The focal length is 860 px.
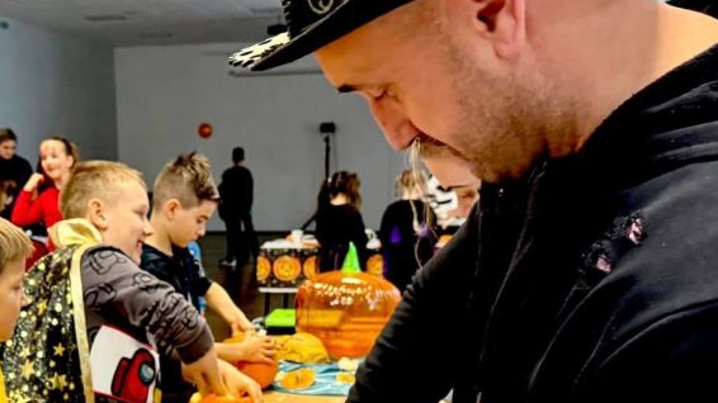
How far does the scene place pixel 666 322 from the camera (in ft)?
1.91

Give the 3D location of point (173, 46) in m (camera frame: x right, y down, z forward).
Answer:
(-4.00, -3.33, 18.45)

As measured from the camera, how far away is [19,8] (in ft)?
43.1

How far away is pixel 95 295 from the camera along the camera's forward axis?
7.68ft

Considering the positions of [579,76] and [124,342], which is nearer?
[579,76]

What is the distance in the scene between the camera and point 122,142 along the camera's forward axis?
18721 mm

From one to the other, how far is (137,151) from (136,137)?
12.0 inches

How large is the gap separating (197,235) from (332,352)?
907 mm

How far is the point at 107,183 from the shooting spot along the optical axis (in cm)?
265

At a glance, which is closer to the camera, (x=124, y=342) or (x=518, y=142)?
(x=518, y=142)

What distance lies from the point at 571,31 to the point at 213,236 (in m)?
16.3

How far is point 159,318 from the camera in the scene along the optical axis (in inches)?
90.6

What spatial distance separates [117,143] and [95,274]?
1706 centimetres

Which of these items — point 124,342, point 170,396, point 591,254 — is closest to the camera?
point 591,254

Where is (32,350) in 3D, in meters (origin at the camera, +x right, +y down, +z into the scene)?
(-0.92, 0.42, 2.31)

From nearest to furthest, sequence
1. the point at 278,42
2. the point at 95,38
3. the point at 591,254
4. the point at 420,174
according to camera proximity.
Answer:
the point at 591,254 < the point at 278,42 < the point at 420,174 < the point at 95,38

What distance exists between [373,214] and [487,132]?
16861 millimetres

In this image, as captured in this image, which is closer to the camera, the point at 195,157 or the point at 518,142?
the point at 518,142

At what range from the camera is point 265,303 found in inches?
329

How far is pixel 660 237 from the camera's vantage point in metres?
0.62

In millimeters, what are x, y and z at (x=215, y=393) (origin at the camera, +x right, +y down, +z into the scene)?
(-393, 526, 2298)

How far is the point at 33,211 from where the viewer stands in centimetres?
625

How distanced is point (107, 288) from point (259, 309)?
258 inches
